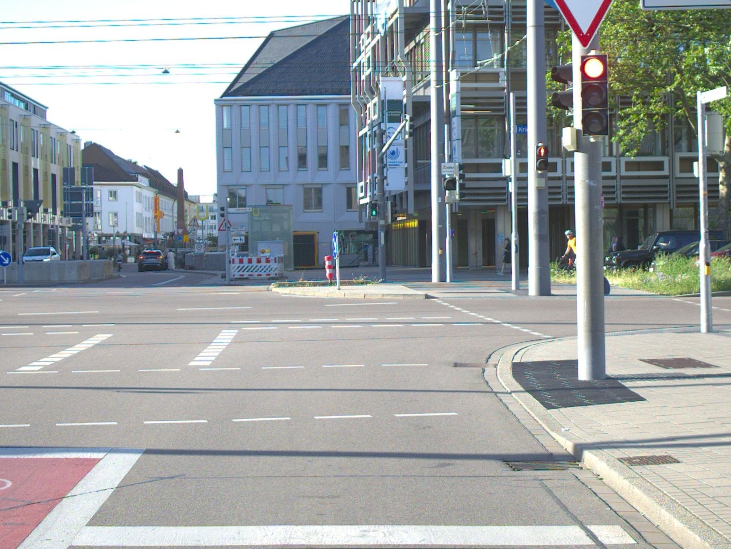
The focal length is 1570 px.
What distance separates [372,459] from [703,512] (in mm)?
3123

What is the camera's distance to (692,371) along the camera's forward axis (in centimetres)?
1680

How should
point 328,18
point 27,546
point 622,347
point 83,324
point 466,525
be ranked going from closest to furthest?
point 27,546, point 466,525, point 622,347, point 83,324, point 328,18

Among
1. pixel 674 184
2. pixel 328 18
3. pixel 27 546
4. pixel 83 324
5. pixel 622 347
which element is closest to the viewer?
pixel 27 546

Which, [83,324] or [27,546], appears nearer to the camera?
[27,546]

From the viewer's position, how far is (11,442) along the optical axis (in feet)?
37.7

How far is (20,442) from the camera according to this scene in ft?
37.1

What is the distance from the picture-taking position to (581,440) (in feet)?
37.7

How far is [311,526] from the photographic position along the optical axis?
8.24m

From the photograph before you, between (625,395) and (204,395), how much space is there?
3.93m

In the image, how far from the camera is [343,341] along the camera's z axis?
22566 millimetres

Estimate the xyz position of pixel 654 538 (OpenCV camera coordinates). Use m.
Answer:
(1.48, 1.34, 8.02)

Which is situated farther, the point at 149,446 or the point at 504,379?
the point at 504,379

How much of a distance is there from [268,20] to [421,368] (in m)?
22.2

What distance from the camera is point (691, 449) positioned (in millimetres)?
10655

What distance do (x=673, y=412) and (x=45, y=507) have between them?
6.03m

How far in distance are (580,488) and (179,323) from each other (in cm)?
1787

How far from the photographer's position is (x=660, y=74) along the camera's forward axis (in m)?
71.8

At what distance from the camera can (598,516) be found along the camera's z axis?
855 cm

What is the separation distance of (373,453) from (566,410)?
3.09 meters

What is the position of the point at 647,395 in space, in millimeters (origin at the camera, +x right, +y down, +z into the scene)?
(2573, 1099, 14288)

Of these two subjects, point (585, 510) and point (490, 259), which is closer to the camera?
point (585, 510)

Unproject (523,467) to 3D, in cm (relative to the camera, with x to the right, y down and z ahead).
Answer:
(108, 130, 1066)
